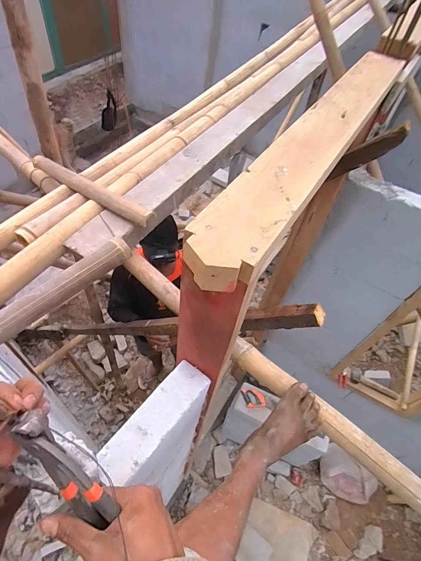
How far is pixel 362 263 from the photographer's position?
1.31 m

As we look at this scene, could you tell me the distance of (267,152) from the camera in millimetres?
536

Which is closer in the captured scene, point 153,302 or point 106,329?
point 106,329

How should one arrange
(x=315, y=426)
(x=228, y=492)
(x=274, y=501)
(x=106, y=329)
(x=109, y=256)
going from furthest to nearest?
(x=274, y=501) → (x=106, y=329) → (x=109, y=256) → (x=315, y=426) → (x=228, y=492)

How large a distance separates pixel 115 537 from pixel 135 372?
2306 millimetres

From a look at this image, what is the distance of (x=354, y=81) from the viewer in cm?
74.6

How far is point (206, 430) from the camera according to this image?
230.3cm

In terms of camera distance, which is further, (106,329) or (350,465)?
(350,465)

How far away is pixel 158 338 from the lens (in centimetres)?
144.3

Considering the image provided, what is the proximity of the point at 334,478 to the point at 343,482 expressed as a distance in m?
0.06

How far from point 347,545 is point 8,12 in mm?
2856

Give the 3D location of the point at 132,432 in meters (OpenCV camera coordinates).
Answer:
(-0.146, 0.281, 0.579)

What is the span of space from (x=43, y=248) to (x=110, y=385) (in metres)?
1.88

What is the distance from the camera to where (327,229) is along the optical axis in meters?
1.29

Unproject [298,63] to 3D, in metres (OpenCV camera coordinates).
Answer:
(0.399, -0.990, 1.519)

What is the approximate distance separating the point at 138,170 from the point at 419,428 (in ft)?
6.54

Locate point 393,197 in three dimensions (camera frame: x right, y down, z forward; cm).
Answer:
(60.1, -27.1, 109.2)

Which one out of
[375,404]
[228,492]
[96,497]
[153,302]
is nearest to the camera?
[96,497]

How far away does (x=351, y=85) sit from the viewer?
0.73 metres

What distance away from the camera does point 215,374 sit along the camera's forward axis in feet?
2.14

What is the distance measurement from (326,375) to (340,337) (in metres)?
0.36

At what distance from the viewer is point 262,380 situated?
706 millimetres

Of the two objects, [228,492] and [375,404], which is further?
[375,404]
